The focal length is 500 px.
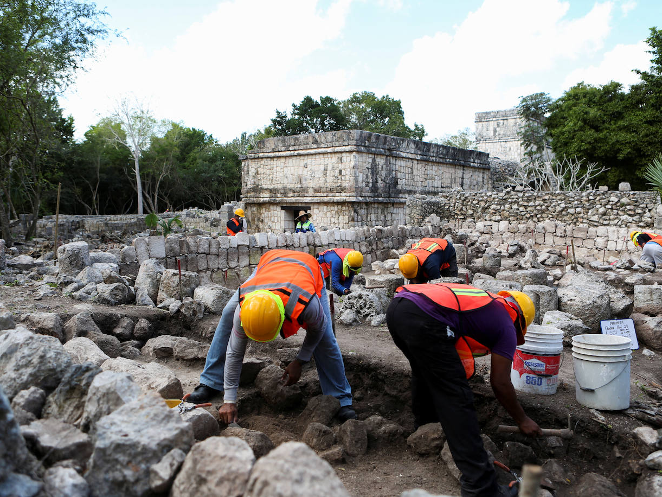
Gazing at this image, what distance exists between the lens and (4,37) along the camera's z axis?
45.1 feet

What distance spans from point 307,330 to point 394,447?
43.8 inches

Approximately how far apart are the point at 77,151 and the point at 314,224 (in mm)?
22342

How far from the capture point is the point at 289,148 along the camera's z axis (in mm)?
19086

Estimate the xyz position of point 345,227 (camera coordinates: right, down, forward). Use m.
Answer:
(0.50, -0.74, 17.82)

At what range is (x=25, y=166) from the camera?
1790cm

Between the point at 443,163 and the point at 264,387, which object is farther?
the point at 443,163

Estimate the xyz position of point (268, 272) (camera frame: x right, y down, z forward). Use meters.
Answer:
(-0.48, 0.19, 3.86)

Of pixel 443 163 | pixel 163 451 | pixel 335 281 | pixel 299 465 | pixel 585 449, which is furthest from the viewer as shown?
pixel 443 163

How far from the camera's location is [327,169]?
18249 mm

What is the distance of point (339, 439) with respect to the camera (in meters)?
3.79

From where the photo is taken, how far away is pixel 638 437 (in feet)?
11.8

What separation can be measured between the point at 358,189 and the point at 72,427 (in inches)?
620

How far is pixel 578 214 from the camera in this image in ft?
51.3

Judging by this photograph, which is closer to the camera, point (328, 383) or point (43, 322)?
point (328, 383)

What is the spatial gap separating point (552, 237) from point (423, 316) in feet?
45.8

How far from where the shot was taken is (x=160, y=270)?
26.0ft

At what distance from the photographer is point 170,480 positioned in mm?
1978

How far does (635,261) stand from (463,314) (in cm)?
1001

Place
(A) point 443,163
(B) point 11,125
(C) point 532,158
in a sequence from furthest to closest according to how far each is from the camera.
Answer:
1. (C) point 532,158
2. (A) point 443,163
3. (B) point 11,125

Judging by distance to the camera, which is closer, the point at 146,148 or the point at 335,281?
the point at 335,281

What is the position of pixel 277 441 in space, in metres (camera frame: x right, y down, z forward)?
(-0.39, 1.42, 3.68)

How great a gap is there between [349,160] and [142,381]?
1445 cm
